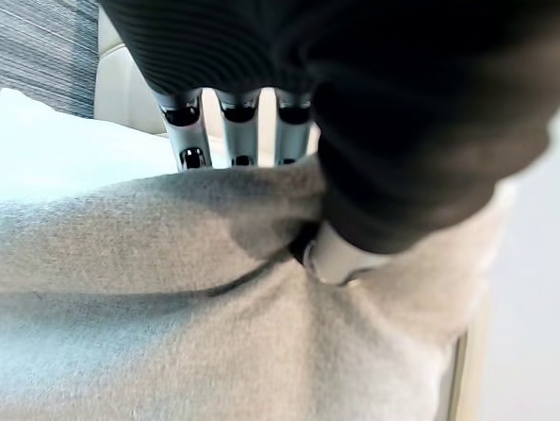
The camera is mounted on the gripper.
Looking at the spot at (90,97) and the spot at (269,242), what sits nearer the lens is the spot at (269,242).
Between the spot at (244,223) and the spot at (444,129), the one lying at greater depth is the spot at (244,223).
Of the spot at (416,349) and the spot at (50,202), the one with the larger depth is the spot at (416,349).
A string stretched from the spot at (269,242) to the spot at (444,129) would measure 2.6 inches.
